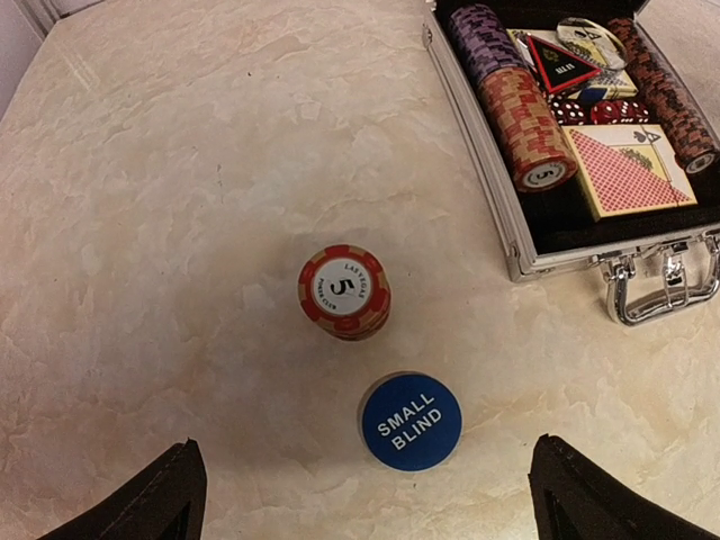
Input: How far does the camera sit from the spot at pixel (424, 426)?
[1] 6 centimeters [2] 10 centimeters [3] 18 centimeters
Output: [3]
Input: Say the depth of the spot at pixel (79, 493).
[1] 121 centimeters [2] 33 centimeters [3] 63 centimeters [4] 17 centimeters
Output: [4]
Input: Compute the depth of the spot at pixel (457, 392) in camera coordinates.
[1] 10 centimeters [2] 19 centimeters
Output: [2]
